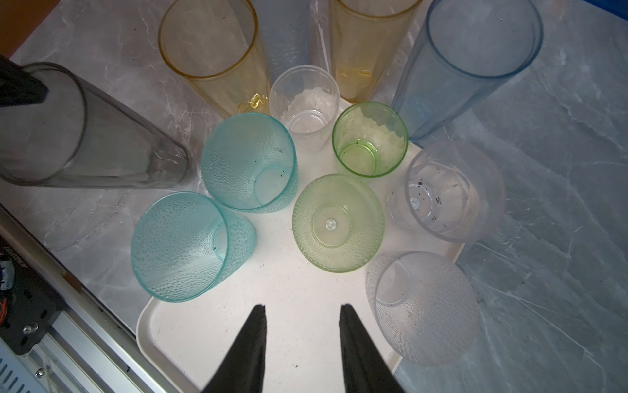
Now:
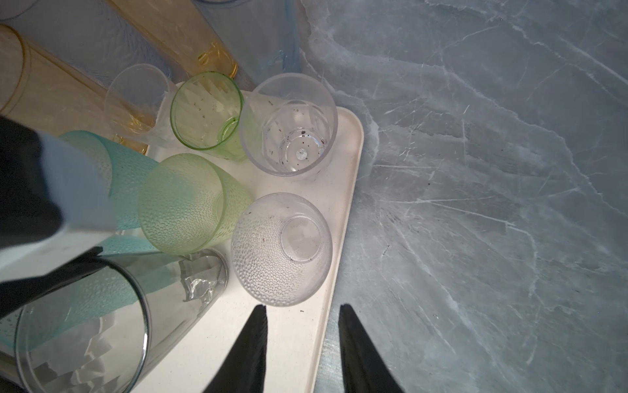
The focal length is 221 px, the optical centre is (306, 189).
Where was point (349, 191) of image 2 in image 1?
[448, 257]
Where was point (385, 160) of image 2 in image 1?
[488, 243]
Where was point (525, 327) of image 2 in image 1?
out of view
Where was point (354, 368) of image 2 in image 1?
on the gripper
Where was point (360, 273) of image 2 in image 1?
hidden
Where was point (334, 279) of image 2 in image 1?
hidden
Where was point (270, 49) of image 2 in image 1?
[453, 112]
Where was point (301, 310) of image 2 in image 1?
hidden
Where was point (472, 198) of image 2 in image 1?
[559, 313]
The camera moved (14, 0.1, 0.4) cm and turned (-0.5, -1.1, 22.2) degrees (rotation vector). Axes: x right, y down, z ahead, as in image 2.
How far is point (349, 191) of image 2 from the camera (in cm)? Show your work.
Same point in image 1: (448, 257)
Lens distortion: small
With the camera's turn undone = (448, 257) rotated by (0.5, 1.1, -22.2) degrees = (469, 196)
Parallax in x = 469 - 349 = 120 px
Pixels from centre = 469 - 306 = 163 px
Depth = (focal length × move right - pixels from centre × move ahead) / parallax = (221 × 14 - 163 × 0.4) / 120 = (3094 - 65.2) / 120 = 3028.8 / 120 = 25.2 cm
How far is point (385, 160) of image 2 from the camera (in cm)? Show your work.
Same point in image 1: (488, 243)
Lens distortion: small
With the camera's turn undone = (488, 243) rotated by (0.5, 1.1, -22.2) degrees = (502, 167)
Parallax in x = 502 - 385 = 117 px
Pixels from centre = 502 - 306 = 196 px
Depth = (focal length × move right - pixels from centre × move ahead) / parallax = (221 × 14 - 196 × 0.4) / 117 = (3094 - 78.4) / 117 = 3015.6 / 117 = 25.8 cm
